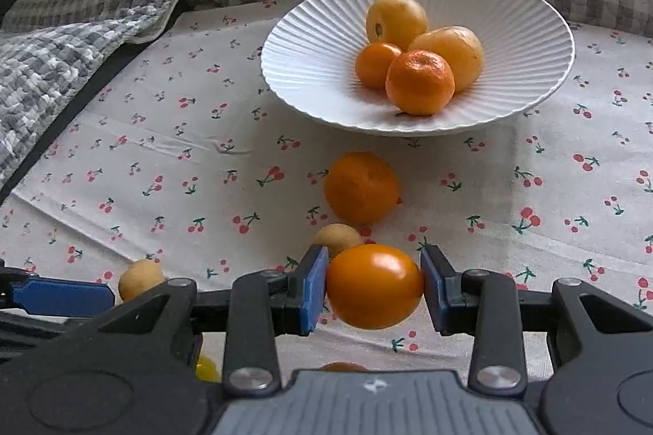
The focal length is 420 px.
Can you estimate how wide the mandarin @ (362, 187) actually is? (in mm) 37 millimetres
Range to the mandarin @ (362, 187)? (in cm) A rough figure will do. 21 centimetres
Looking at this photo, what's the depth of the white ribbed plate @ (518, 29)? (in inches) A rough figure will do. 11 inches
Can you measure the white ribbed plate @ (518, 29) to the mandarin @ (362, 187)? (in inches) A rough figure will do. 7 inches
